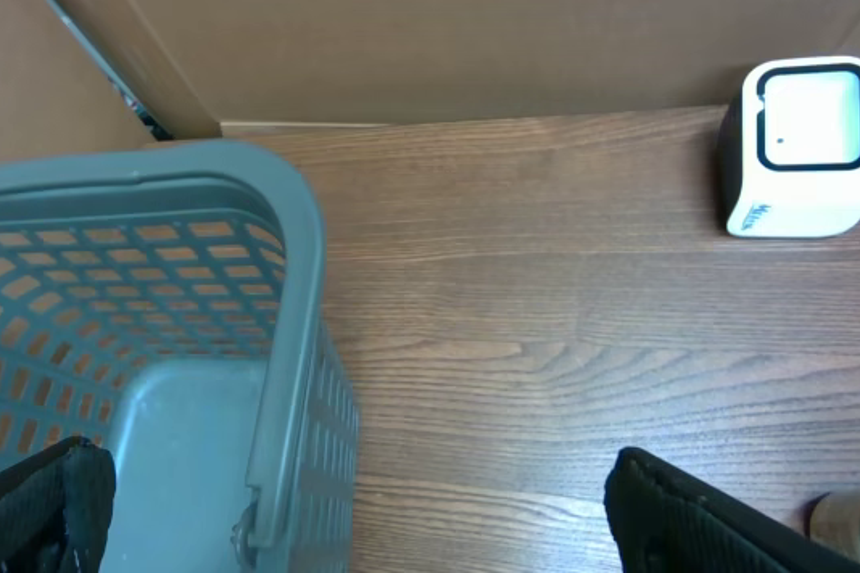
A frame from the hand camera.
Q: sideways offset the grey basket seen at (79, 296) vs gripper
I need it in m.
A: 0.203 left
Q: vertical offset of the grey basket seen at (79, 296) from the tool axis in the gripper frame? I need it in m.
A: 0.105 down
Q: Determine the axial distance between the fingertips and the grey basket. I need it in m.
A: 0.270
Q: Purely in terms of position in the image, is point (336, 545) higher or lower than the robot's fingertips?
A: lower
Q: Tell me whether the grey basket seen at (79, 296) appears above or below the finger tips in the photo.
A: above
